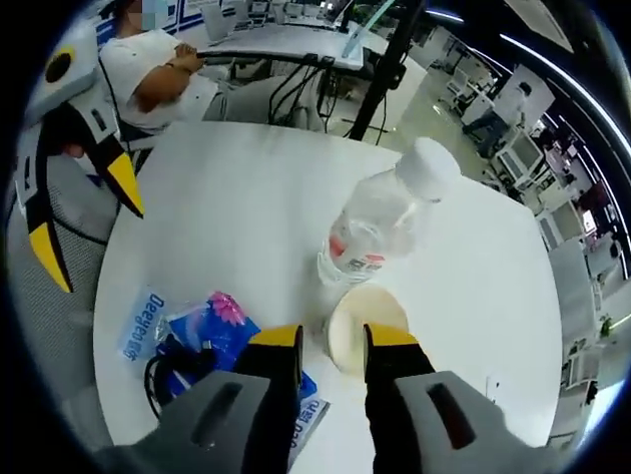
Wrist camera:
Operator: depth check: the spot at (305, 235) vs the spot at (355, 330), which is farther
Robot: spot at (305, 235)
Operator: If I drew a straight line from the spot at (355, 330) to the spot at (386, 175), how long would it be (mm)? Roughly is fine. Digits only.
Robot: 107
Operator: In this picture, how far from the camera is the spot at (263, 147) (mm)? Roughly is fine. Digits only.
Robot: 303
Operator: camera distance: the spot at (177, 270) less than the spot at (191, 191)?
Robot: yes
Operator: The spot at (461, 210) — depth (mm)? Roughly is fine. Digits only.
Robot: 351
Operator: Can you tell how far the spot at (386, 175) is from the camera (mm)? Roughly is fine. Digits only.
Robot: 119
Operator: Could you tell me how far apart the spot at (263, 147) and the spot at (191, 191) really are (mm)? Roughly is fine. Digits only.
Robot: 130
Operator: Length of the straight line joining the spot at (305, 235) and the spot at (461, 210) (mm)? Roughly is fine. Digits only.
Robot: 322
